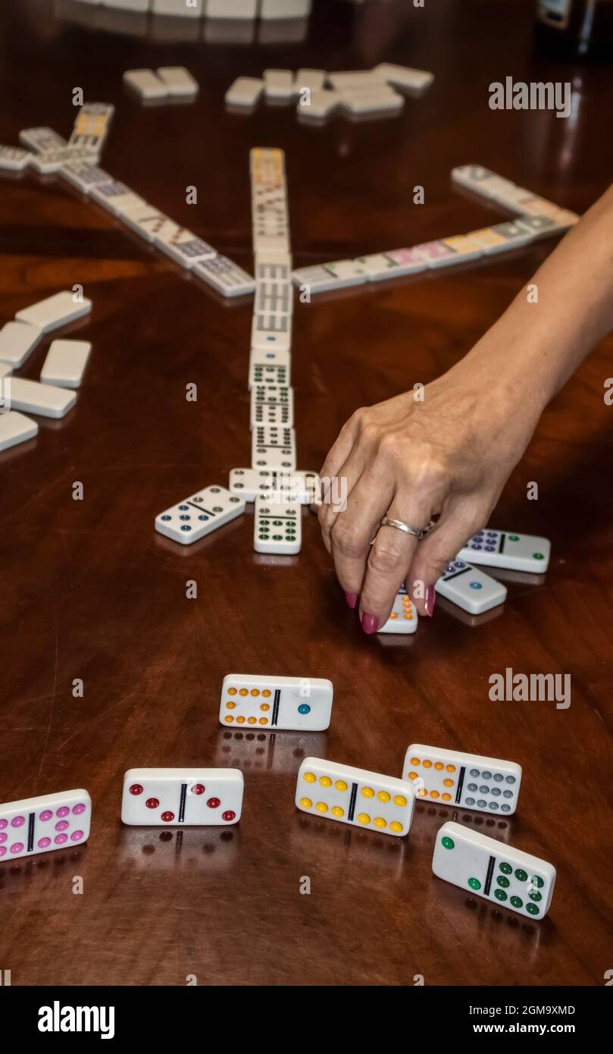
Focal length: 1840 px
the domino with green dot @ (x=493, y=870) aperture needed - 2 centimeters.
the domino with blue dot @ (x=276, y=702) aperture needed - 2 centimeters.
the domino with blue dot @ (x=276, y=702) distance from viewpoint - 80 centimeters.
